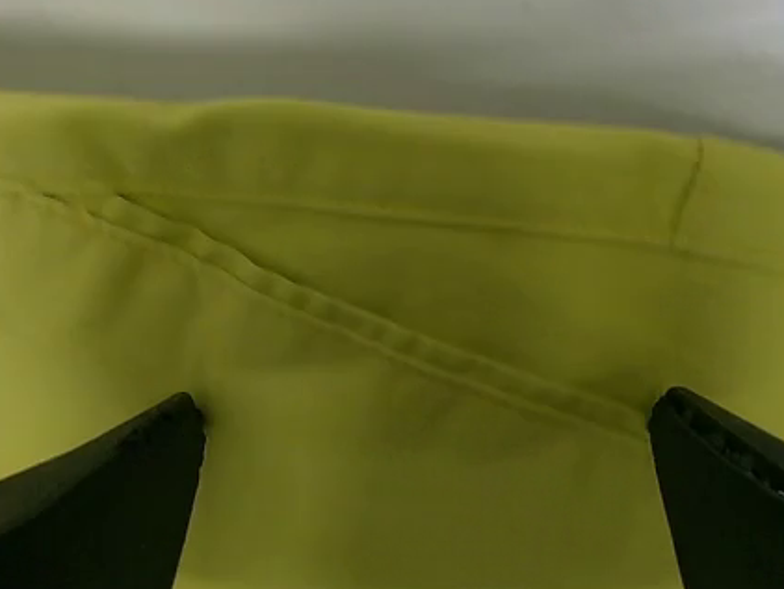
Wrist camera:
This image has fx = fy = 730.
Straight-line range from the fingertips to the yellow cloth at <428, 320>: 0.02m.
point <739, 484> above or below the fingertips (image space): Below.
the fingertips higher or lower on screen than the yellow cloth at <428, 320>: Lower.
